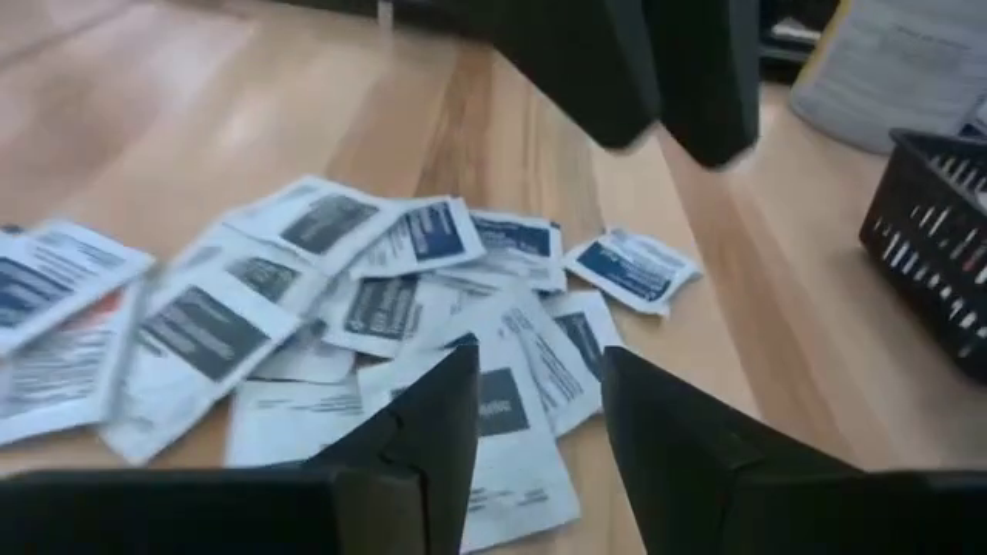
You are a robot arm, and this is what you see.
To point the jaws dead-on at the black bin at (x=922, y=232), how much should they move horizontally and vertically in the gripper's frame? 17 cm to the right / 0 cm up
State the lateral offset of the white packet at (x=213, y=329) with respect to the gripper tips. 10 cm to the left
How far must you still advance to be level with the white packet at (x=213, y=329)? 4 cm
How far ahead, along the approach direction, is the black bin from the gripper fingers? 10 cm
